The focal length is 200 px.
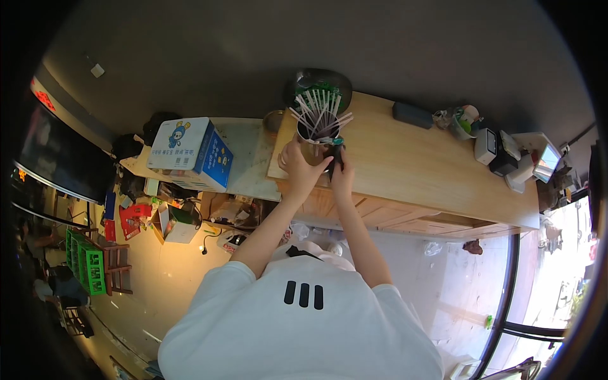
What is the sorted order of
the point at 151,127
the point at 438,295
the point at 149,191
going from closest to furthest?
the point at 151,127
the point at 149,191
the point at 438,295

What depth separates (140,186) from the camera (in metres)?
1.34

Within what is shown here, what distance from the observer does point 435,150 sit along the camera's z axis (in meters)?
0.58

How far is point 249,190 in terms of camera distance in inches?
32.80

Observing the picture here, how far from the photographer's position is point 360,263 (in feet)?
1.38

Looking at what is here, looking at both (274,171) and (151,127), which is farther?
(151,127)

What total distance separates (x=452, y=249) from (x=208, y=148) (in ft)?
7.16

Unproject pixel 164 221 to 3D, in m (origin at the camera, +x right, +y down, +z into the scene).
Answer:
(-1.120, 0.252, 1.194)

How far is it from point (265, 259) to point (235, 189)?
509 millimetres

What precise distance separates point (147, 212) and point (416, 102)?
2377 mm

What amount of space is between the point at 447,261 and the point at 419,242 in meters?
0.46

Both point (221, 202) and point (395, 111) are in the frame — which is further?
point (221, 202)

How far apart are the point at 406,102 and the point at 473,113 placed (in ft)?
1.05

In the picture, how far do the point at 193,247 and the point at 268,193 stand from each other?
1.17 metres

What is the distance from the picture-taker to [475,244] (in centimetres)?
151.4

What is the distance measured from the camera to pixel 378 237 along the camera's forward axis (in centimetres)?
160.5

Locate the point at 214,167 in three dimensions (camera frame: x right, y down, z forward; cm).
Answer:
(-36.3, -8.5, 69.4)

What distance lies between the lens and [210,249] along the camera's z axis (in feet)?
4.65

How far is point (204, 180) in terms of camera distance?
65.4 cm

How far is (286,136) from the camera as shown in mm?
590

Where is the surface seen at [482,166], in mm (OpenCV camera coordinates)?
(770, -99, 595)

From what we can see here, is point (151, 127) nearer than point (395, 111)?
No

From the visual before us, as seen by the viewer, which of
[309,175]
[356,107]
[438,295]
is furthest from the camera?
[438,295]
